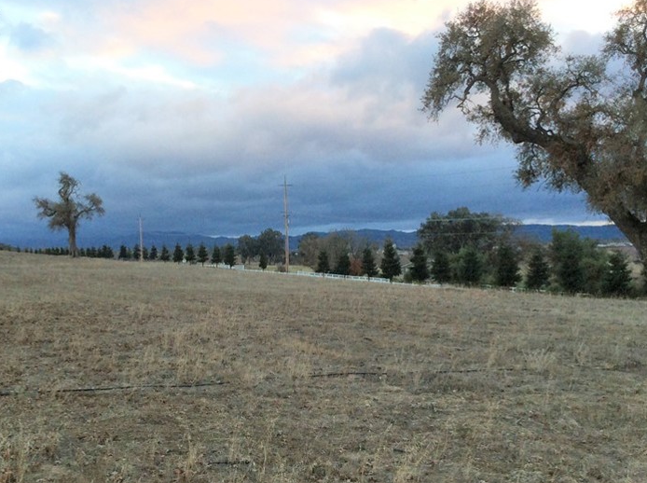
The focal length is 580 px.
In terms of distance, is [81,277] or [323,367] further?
[81,277]

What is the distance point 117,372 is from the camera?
7.71 m

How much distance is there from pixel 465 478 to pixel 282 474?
134 centimetres

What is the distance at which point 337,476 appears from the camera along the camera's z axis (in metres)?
4.37

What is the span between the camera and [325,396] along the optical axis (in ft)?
22.2

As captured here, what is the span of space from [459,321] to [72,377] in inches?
378

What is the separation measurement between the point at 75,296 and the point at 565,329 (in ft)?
48.3

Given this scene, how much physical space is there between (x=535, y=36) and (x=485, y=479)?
93.2 ft

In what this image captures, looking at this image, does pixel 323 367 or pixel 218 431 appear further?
pixel 323 367

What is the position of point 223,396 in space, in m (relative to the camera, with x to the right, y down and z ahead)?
(-1.15, 1.77, 6.65)

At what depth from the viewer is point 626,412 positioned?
252 inches

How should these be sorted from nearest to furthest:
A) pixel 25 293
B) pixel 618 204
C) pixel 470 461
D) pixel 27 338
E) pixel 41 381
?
pixel 470 461 → pixel 41 381 → pixel 27 338 → pixel 25 293 → pixel 618 204

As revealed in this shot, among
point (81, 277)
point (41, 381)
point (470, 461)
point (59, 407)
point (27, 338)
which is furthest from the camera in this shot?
point (81, 277)

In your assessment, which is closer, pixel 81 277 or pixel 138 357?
pixel 138 357

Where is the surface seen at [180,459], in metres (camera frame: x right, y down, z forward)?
(-1.14, 1.72, 4.59)

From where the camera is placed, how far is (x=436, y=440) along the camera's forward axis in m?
5.31

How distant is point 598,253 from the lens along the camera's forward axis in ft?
166

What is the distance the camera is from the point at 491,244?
7232cm

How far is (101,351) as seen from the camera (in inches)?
365

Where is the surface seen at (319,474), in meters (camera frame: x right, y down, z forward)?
(-0.04, 1.73, 4.41)

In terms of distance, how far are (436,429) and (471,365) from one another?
134 inches

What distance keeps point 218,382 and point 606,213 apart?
2498 cm

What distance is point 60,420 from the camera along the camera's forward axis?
5.48m
